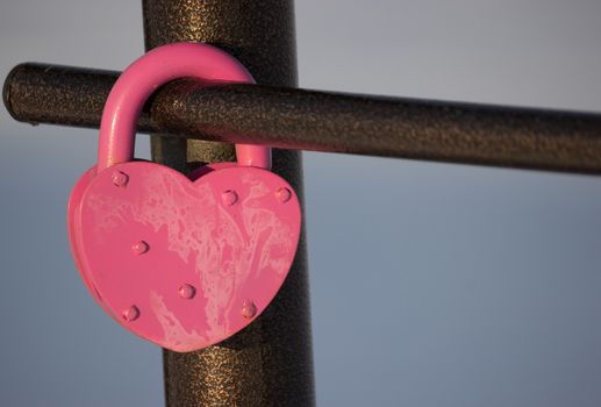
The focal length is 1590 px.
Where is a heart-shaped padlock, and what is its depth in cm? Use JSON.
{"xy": [179, 220], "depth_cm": 51.5}
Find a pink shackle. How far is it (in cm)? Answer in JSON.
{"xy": [155, 78], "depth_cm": 51.3}
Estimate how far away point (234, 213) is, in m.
0.521
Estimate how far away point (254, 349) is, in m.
0.554
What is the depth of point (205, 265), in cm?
51.6
